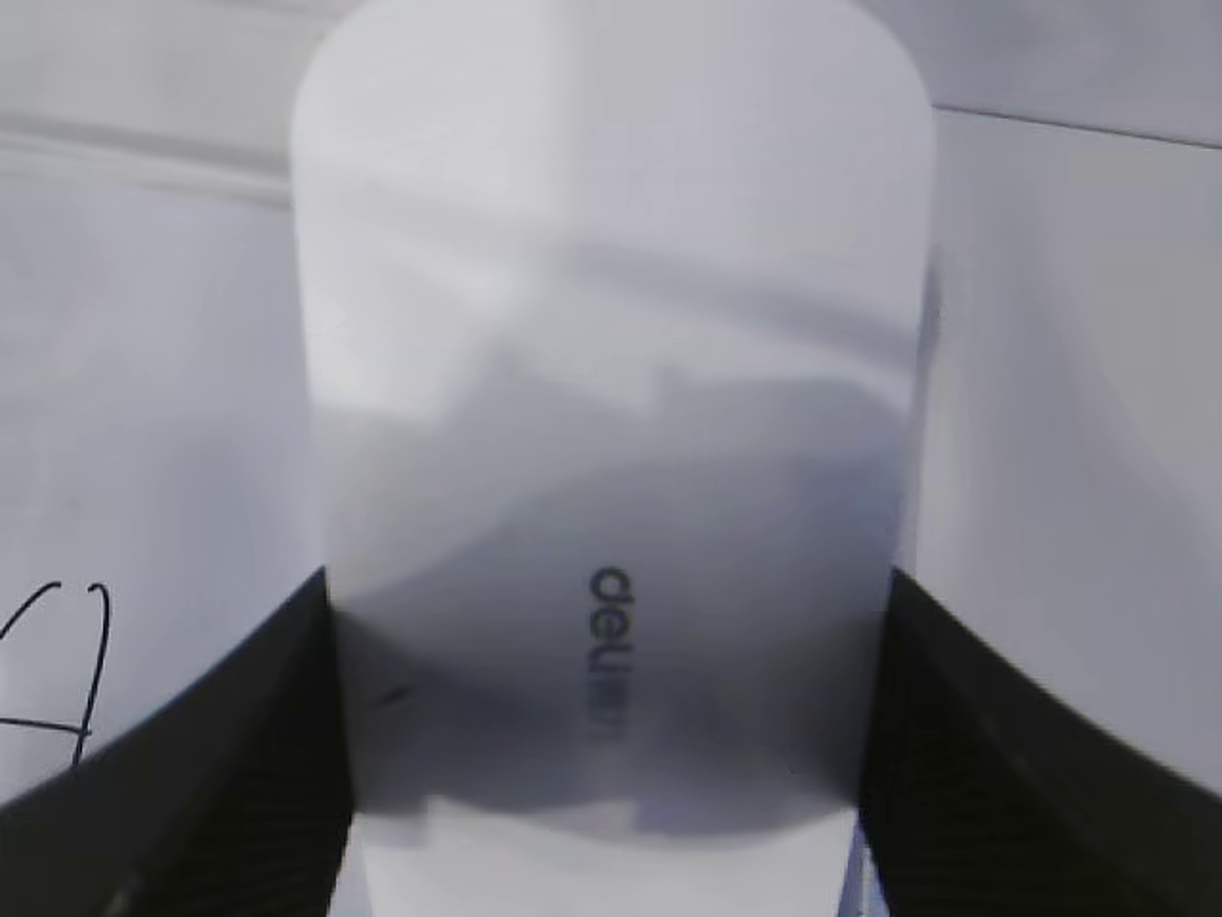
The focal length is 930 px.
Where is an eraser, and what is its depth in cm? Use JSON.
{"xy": [611, 383], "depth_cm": 9.3}
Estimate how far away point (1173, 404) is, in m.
0.422
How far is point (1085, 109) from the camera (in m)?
0.424
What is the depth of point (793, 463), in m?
0.095
